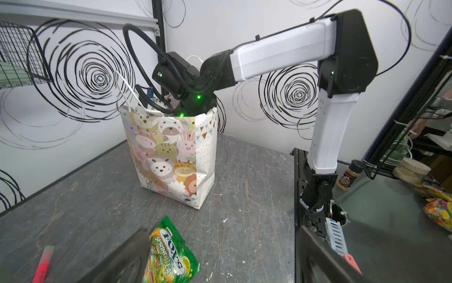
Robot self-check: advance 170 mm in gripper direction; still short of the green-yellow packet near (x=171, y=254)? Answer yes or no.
No.
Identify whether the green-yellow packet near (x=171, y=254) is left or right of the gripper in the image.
Left.
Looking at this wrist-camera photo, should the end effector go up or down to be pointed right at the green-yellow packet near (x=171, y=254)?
Down.
